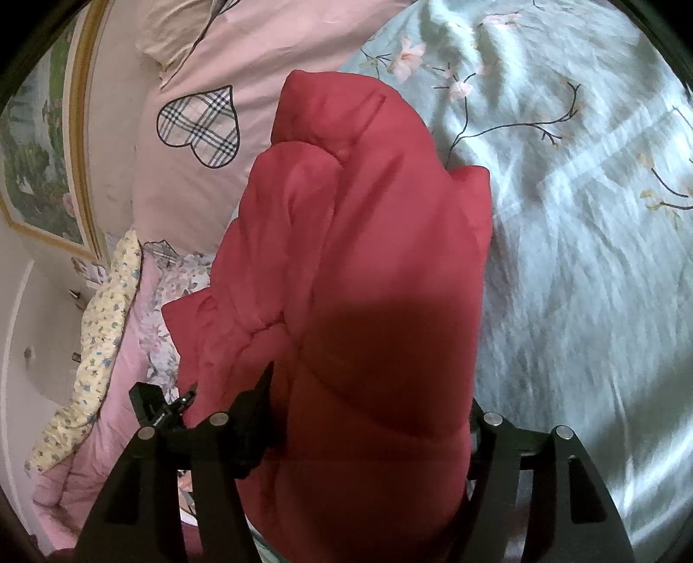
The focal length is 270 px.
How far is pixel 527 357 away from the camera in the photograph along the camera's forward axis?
0.096 metres

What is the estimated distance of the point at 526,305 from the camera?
0.335 feet

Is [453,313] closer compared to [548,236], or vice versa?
[453,313]

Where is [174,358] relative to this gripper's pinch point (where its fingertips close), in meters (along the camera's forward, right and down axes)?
(0.560, -0.557, 0.157)

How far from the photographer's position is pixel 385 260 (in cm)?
7.9

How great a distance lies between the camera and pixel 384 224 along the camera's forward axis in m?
0.081

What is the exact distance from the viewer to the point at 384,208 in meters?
0.083

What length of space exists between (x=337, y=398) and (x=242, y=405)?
0.117ft

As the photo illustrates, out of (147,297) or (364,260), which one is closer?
(364,260)

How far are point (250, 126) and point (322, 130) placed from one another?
0.430m

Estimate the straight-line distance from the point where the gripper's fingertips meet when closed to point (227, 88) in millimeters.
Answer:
498

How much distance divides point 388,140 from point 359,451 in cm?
11.1

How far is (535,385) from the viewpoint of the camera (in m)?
0.088

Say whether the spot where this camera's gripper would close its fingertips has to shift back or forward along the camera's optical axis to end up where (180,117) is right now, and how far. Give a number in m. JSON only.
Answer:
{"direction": "forward", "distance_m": 0.222}

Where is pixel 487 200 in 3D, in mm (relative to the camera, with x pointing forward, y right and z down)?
(105, 62, -44)

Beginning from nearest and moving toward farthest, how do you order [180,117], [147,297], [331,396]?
[331,396]
[180,117]
[147,297]

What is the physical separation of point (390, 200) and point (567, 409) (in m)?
0.104

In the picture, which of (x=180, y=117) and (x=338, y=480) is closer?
(x=338, y=480)

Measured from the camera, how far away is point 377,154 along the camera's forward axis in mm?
91

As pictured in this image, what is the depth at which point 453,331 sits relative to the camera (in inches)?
2.87

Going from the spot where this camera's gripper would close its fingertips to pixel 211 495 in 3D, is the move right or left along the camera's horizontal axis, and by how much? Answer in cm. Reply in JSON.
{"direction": "left", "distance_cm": 3.5}

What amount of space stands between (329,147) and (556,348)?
0.131m

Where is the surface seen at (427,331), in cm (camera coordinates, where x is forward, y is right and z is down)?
(7.3, 2.1, 1.0)

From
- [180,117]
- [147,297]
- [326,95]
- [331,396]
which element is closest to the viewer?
[331,396]

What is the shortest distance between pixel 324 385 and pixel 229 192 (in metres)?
0.615

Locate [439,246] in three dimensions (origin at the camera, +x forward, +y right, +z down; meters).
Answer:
(0.080, 0.028, -0.016)

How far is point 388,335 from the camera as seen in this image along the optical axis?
75mm
